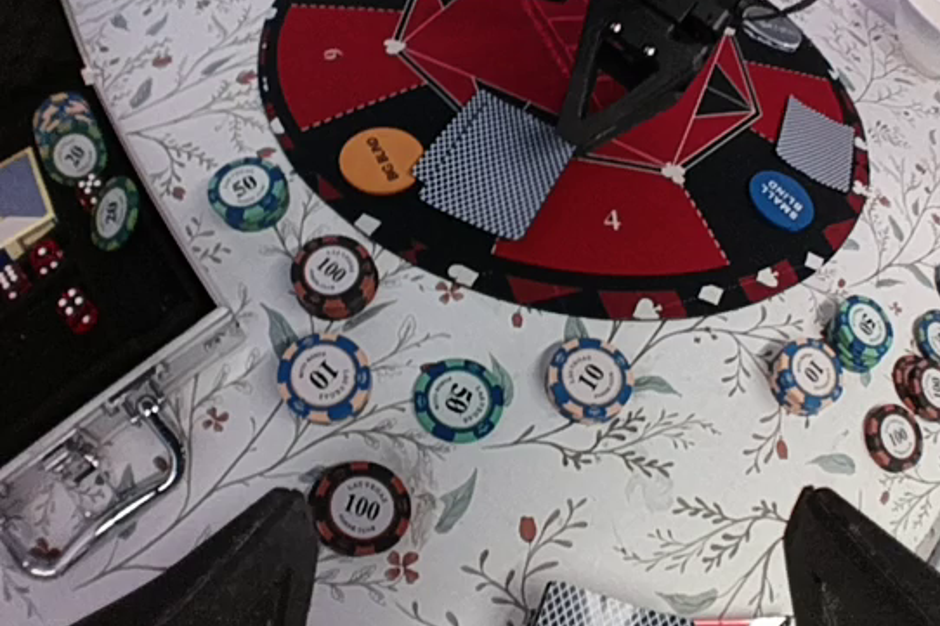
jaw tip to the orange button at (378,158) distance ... 26 centimetres.
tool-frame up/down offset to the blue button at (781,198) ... Down 5 centimetres.
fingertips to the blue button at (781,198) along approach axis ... 27 centimetres.
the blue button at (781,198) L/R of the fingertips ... Right.
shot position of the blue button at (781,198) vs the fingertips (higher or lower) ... Higher.
